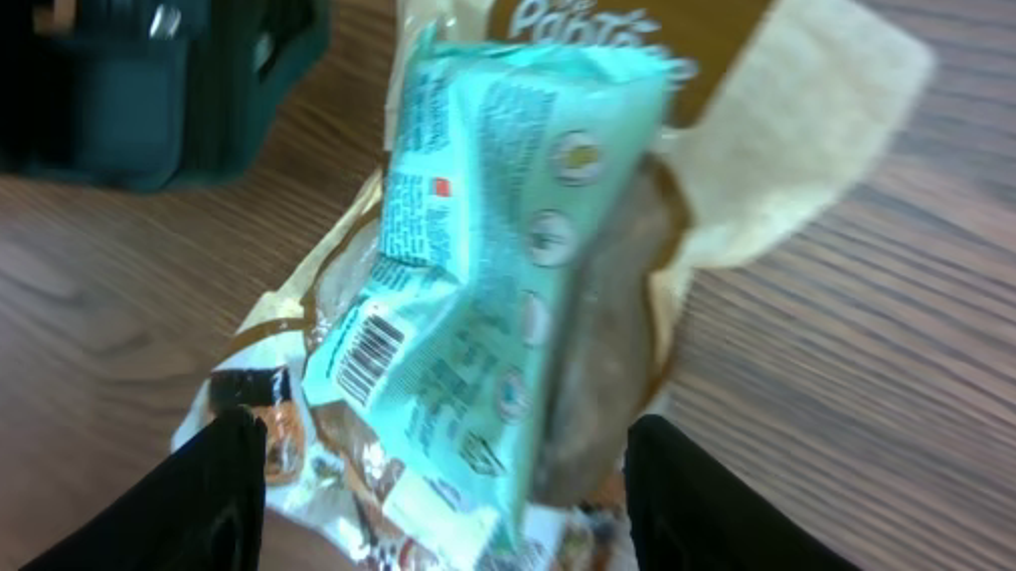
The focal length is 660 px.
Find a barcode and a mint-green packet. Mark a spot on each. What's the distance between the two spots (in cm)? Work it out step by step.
Barcode: pixel (373, 352), depth ≈ 18.6 cm
Mint-green packet: pixel (530, 121), depth ≈ 16.0 cm
Difference in the image plane ≈ 7.5 cm
Depth difference = 18.6 − 16.0 = 2.6 cm
Straight-line distance = √(difference in the image plane² + depth difference²) = √(7.5² + 2.6²) = 7.9 cm
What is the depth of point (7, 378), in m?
0.292
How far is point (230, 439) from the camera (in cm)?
8.2
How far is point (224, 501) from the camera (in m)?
0.078
